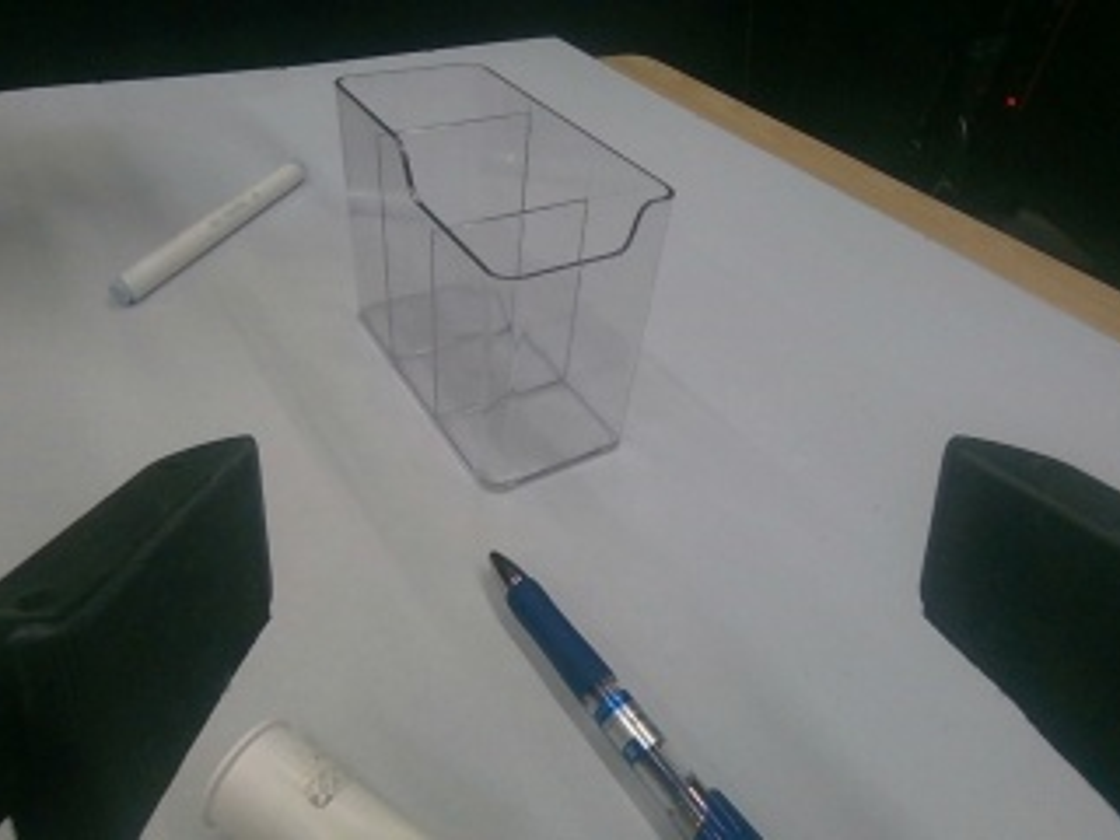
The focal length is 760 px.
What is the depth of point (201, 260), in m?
0.367
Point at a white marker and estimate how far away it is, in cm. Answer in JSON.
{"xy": [152, 271], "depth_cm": 34.0}
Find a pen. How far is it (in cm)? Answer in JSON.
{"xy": [558, 635], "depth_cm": 21.4}
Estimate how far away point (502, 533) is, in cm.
25.3
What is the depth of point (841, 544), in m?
0.258
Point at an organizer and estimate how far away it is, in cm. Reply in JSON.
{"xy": [547, 236], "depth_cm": 25.6}
